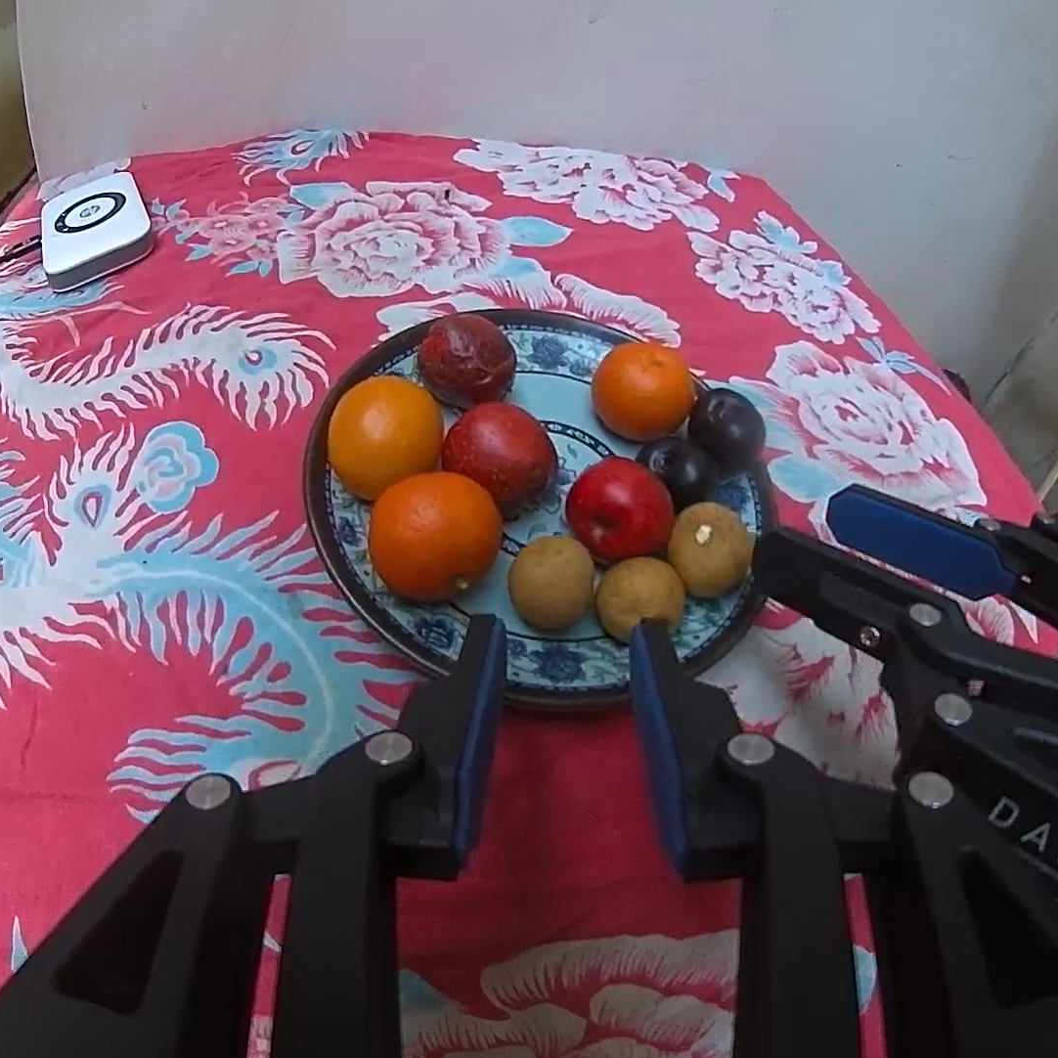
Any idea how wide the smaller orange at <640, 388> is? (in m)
0.034
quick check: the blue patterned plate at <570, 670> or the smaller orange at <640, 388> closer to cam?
blue patterned plate
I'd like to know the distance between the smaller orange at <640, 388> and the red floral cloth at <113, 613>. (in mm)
177
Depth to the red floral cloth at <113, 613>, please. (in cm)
13.1
